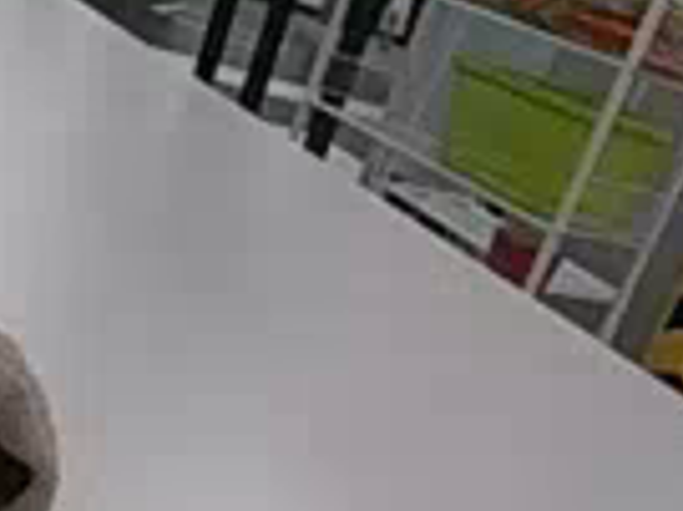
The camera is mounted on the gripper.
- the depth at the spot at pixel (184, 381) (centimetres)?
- roughly 33.8cm
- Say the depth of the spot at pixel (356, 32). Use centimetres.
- roughly 228.9cm
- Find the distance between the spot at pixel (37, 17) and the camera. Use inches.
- roughly 35.6in
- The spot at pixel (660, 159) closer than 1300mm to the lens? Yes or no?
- no
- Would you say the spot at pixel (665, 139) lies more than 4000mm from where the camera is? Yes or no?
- no
